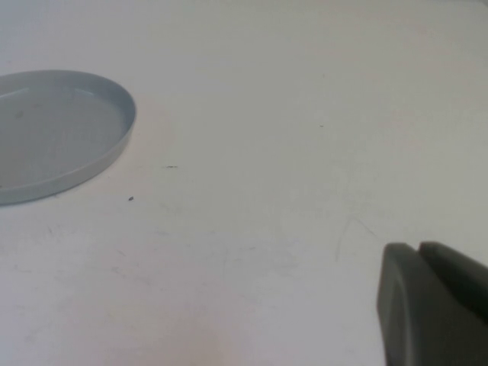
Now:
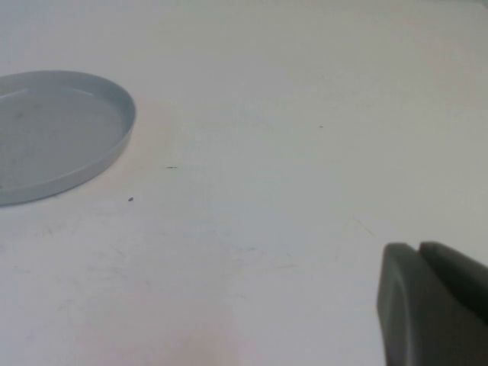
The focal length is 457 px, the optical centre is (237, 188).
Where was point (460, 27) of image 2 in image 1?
[461, 25]
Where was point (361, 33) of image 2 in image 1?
[362, 31]
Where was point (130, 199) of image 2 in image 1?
[130, 198]
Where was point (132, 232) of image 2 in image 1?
[131, 232]
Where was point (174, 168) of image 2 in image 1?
[174, 167]
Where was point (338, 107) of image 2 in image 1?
[339, 106]
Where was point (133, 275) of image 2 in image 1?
[132, 275]
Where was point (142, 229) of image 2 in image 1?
[142, 228]
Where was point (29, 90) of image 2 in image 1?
[29, 89]
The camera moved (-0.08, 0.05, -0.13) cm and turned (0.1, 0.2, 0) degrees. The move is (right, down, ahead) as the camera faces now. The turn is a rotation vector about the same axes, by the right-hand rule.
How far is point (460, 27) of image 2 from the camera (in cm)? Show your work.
Same point in image 1: (461, 25)
Lens distortion: small
Corrected for the turn = (461, 25) rotated by (-0.1, -0.2, 0) degrees = (459, 26)
Parallax in x = 459 - 460 = -1 px, too small to triangulate
Depth ≈ 58.3 cm
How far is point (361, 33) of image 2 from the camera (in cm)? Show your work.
Same point in image 1: (362, 31)
Lens distortion: small
Corrected for the turn = (362, 31) rotated by (-0.1, -0.2, 0) degrees = (360, 32)
Parallax in x = 360 - 361 = -1 px, too small to triangulate
Depth ≈ 55.7 cm
